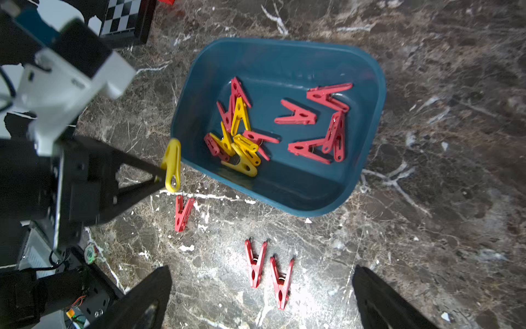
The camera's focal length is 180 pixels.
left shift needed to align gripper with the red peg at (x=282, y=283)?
no
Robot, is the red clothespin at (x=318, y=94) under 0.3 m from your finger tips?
yes
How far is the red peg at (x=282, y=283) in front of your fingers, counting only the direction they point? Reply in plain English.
Counting only the direction the gripper points, the red peg at (x=282, y=283) is ahead of the jaw tips by 8.5 cm.
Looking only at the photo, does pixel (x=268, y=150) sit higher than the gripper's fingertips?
Yes.
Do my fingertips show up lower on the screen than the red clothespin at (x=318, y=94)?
Yes.
